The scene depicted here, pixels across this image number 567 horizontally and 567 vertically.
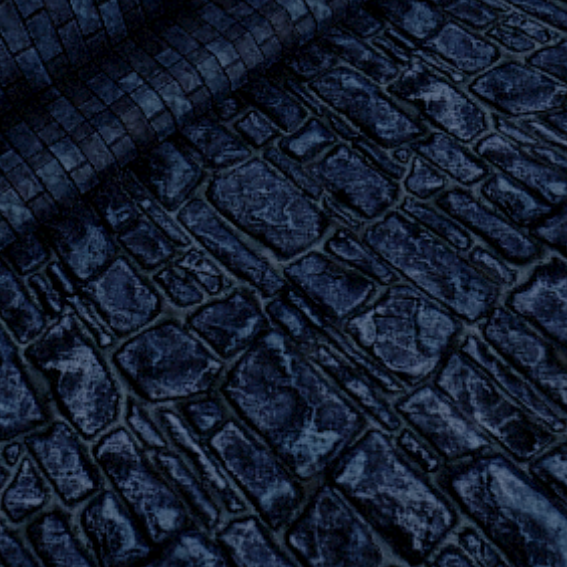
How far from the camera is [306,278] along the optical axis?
176 inches

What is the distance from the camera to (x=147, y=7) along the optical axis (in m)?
5.07

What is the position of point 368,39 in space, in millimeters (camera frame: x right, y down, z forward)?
(712, -2100, 5487)

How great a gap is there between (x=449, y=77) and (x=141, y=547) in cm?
413

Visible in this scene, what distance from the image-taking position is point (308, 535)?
3726 mm

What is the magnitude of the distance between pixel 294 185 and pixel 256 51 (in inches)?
49.5

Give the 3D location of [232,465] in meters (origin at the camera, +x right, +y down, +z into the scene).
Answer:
(-0.32, 1.08, 3.91)

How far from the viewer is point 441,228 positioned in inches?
181

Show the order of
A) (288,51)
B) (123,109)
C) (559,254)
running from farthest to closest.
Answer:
(288,51)
(123,109)
(559,254)

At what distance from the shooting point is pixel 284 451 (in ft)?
12.9

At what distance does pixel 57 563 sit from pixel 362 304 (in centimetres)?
244

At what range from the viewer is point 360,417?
402 centimetres

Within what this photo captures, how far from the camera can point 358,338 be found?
4252 mm

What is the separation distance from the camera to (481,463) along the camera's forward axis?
3.88 meters

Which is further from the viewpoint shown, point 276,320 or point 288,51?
point 288,51

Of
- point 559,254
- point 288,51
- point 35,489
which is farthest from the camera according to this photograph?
point 288,51

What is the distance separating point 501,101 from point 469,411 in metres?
2.50

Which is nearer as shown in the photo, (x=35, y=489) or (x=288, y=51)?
(x=35, y=489)

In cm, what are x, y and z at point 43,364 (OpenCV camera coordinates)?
(-163, 54, 425)

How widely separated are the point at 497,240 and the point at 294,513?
2.27 m

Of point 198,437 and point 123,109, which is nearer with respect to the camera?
point 198,437

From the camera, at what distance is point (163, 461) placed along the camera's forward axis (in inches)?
155

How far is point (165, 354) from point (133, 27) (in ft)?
9.06
